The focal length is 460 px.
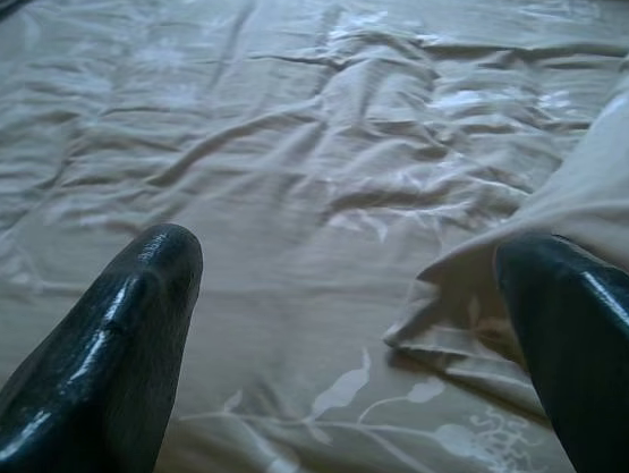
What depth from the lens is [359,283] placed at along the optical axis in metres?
0.417

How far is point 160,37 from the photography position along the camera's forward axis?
66.7 cm

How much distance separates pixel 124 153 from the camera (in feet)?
1.688

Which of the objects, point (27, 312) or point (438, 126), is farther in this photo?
point (438, 126)

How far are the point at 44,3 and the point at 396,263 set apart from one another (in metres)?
0.702

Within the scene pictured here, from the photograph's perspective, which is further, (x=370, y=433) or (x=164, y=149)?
(x=164, y=149)

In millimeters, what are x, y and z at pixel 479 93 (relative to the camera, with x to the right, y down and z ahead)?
(223, -192, 606)

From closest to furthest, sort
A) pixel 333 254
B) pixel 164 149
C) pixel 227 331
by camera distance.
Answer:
pixel 227 331 < pixel 333 254 < pixel 164 149

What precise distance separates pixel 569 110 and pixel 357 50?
0.987ft

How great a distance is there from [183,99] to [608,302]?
0.583 meters

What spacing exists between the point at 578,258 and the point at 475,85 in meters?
0.602

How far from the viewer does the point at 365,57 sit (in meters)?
0.648

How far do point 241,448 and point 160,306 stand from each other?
30.1 centimetres

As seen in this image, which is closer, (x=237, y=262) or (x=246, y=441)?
(x=246, y=441)

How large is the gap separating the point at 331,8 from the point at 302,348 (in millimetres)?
585

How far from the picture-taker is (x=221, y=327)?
38.8cm

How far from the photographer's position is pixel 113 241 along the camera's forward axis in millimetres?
442

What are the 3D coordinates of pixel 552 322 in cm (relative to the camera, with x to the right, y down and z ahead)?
(4.3, 1.5, 8.1)

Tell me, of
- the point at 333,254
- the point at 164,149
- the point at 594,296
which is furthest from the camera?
the point at 164,149

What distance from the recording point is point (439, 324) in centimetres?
37.9

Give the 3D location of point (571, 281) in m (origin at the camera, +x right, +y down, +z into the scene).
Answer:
(0.043, 0.008, 0.075)

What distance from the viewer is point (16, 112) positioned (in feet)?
1.800

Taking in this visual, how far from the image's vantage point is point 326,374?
1.195 ft
